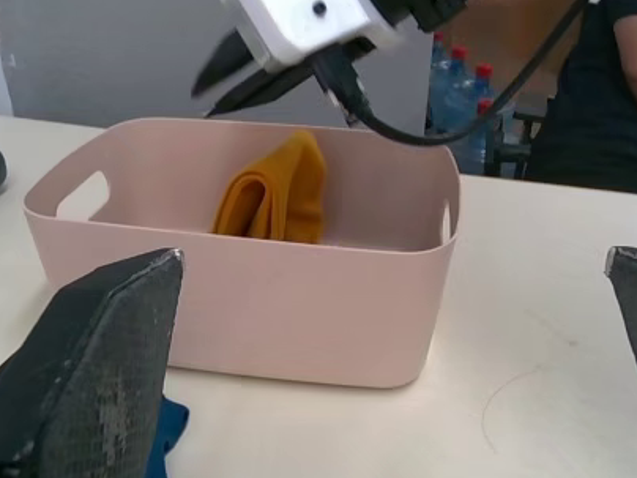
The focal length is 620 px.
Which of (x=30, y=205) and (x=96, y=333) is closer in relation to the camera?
(x=96, y=333)

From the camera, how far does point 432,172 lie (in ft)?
1.347

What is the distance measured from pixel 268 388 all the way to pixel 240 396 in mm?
16

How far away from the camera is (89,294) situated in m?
0.077

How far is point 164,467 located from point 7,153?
0.469 metres

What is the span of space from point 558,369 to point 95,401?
340 mm

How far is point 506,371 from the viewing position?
14.16 inches

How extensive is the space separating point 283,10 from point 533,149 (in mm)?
1021

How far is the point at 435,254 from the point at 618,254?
0.191 meters

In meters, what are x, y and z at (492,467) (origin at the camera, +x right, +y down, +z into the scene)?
(0.084, 0.111, 0.303)

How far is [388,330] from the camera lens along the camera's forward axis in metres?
0.317

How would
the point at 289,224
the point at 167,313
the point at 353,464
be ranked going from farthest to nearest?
the point at 289,224, the point at 353,464, the point at 167,313

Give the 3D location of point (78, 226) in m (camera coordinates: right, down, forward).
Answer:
(-0.119, -0.006, 0.310)

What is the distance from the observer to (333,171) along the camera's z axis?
0.448m

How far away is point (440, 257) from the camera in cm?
29.3

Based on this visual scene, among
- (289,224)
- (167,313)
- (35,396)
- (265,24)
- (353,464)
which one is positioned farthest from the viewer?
(289,224)

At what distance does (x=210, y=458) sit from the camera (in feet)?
1.008

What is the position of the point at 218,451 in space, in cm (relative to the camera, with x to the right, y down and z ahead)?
(-4.9, 10.4, 31.0)

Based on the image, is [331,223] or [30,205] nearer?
[30,205]

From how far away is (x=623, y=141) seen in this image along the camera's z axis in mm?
1068

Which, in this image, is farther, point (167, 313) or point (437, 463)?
point (437, 463)

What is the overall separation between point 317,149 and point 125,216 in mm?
152

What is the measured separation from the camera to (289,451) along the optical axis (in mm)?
312
